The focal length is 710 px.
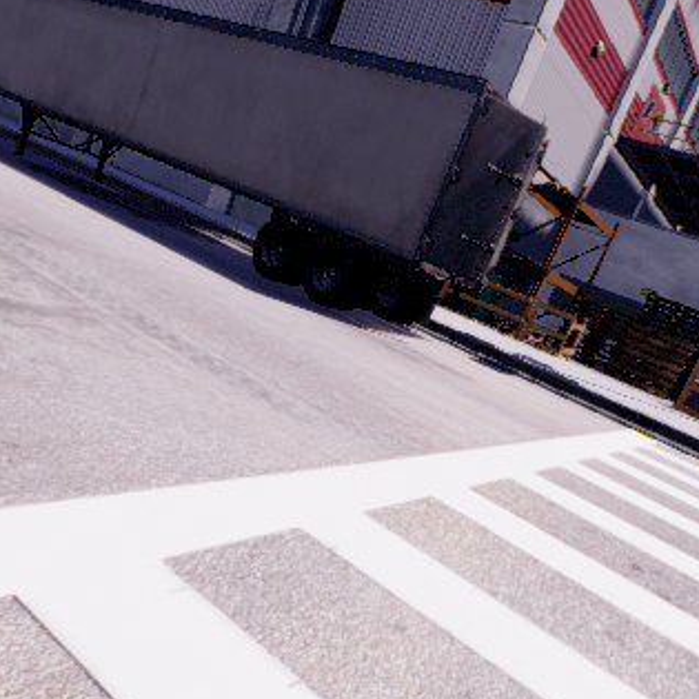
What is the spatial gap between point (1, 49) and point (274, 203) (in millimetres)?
10444

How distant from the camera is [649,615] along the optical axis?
3.82m

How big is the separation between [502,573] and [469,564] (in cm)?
20

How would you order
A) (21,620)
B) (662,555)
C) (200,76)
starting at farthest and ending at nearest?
(200,76)
(662,555)
(21,620)

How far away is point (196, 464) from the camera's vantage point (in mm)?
3483

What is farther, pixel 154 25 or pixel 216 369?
pixel 154 25

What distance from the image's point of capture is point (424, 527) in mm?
3838

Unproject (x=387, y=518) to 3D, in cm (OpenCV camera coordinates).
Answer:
(20, 91, 376)

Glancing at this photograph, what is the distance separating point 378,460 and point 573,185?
75.0 ft

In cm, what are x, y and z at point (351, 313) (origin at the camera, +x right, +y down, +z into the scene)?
(5, -58, 1240)

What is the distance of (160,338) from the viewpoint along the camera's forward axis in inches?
223

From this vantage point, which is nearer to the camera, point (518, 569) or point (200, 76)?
point (518, 569)

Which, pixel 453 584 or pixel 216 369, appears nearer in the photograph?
pixel 453 584

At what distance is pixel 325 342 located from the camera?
843 cm

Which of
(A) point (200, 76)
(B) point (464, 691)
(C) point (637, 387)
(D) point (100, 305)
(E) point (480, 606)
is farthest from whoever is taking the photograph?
(C) point (637, 387)

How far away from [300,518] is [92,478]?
3.17ft

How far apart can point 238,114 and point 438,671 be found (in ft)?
40.5

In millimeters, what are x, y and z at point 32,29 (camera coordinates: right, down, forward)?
(-7554, -7555, 17470)

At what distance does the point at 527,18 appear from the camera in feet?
61.0

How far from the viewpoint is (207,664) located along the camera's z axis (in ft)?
6.78

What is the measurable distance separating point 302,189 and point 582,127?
15005 millimetres

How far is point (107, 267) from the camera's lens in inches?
306

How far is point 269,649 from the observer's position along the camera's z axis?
7.39ft
